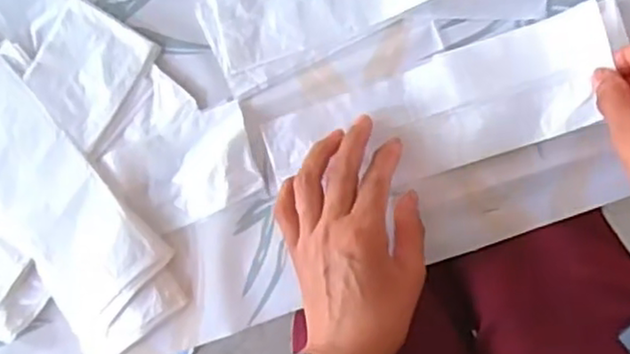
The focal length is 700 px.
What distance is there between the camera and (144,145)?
548 millimetres

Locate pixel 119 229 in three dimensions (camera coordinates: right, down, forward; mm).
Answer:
(-151, 41, 536)

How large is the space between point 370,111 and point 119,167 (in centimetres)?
20.2

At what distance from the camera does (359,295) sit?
43.8 centimetres

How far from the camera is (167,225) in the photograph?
0.549 m

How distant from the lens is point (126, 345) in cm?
54.5

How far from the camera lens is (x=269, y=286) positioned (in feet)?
1.755

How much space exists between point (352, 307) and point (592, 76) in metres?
0.219

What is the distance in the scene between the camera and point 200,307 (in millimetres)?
542

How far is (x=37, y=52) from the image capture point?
56.2cm

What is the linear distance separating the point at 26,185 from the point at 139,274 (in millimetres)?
121

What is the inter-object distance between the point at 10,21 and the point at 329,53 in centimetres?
26.4

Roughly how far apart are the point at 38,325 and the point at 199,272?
145 millimetres

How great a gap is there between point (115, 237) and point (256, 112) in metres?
0.146

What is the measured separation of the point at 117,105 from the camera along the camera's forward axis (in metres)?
0.549

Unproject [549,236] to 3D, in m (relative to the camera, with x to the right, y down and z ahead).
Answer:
(0.162, 0.041, 0.482)

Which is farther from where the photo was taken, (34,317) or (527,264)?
(34,317)

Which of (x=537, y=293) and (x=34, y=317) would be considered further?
(x=34, y=317)

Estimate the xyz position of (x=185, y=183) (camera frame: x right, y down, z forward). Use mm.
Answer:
(-100, 5, 538)

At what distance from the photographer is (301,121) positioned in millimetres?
533

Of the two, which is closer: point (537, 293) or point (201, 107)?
point (537, 293)
